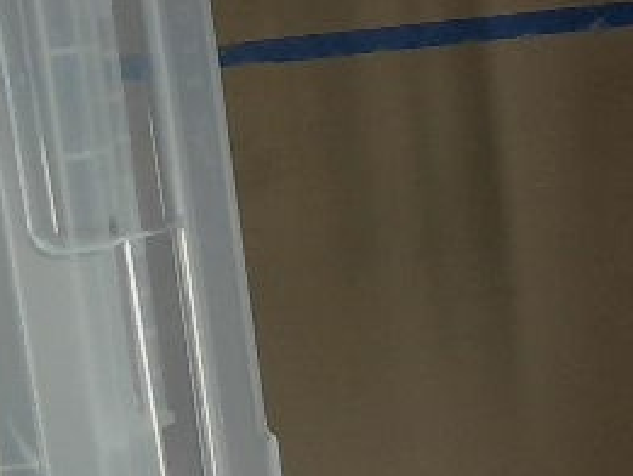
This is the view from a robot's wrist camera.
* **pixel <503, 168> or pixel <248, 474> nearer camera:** pixel <248, 474>
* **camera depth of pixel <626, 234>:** 49.9 centimeters
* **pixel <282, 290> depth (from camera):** 48.4 centimeters
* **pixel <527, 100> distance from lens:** 48.4 centimeters
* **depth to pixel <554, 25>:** 48.1 centimeters
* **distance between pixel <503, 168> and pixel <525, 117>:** 2.3 centimeters
